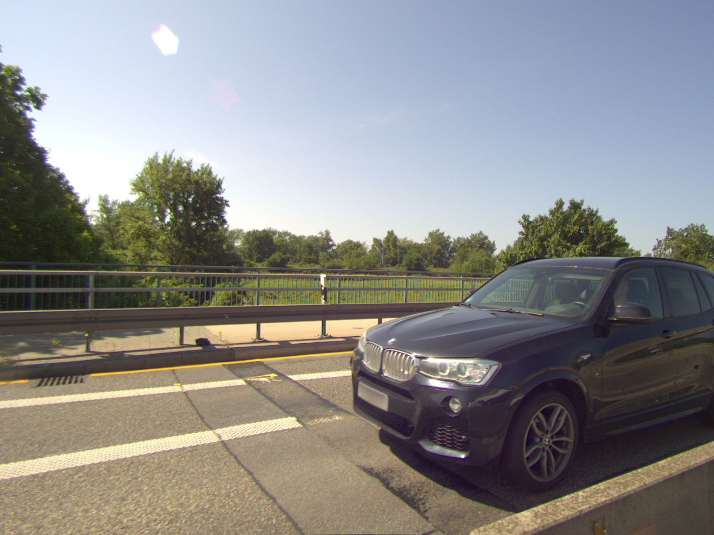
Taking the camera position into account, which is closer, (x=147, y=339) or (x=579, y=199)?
(x=147, y=339)

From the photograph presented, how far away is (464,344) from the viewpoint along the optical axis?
381 cm

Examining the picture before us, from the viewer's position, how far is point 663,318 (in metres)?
3.83

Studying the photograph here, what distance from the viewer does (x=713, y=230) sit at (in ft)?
141

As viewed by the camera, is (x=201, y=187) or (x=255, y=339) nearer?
(x=255, y=339)

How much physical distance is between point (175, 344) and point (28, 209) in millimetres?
6723

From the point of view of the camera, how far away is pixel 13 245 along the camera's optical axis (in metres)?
10.6

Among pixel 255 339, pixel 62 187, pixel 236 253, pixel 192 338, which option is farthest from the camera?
pixel 236 253

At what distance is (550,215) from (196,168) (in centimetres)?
4150

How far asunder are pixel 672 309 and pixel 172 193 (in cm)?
5225

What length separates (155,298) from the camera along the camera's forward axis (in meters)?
12.5

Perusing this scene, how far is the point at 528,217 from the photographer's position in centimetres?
3053

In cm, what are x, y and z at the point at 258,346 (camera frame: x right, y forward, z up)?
(-164, 739, -128)

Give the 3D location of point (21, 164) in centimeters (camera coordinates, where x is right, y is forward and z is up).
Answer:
(-839, 1124, 248)

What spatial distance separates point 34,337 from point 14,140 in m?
6.43

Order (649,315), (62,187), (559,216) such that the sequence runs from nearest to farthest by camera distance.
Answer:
1. (649,315)
2. (62,187)
3. (559,216)

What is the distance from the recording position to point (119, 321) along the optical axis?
6.75m

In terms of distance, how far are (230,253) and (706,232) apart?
169 feet

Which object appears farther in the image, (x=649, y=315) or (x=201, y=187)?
(x=201, y=187)

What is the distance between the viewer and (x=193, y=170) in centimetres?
5379

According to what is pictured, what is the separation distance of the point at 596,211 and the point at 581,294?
2815cm

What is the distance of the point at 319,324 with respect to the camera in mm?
9937

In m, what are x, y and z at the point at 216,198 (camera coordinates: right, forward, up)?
(-16.95, 53.60, 7.97)
